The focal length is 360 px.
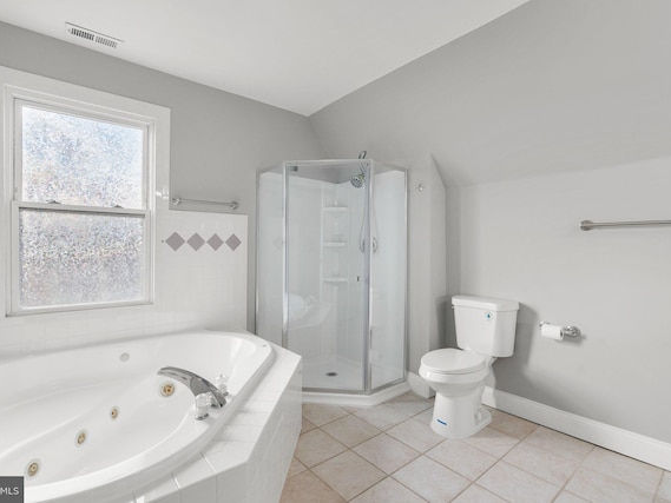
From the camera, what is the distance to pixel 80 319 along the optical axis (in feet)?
7.19

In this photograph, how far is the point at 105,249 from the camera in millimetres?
2349

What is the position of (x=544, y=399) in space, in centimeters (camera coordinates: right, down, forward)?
(138, 99, 246)

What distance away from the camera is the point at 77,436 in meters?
1.79

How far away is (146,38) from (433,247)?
7.78 ft

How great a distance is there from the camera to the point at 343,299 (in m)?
3.03

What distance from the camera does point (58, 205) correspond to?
7.02 ft

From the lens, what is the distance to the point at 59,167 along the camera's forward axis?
85.6 inches

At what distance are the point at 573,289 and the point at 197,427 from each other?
89.6 inches

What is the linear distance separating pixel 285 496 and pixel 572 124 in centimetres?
249

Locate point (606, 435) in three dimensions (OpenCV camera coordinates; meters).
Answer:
(1.58, 1.08, 2.18)

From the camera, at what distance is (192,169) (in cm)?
265

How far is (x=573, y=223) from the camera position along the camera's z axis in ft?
7.57

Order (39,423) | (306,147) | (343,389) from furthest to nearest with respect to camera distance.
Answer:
(306,147) → (343,389) → (39,423)

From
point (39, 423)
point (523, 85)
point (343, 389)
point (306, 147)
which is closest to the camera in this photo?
point (39, 423)

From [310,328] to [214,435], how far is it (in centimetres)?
176

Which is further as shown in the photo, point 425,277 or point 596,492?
point 425,277

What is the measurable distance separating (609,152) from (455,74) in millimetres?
978

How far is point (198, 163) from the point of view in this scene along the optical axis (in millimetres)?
2676

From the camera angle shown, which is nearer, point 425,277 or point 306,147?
point 425,277

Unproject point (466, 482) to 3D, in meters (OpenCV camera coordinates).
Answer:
(0.65, 1.16, 1.84)

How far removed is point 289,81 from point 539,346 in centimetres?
256

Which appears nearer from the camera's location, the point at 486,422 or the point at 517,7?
the point at 517,7
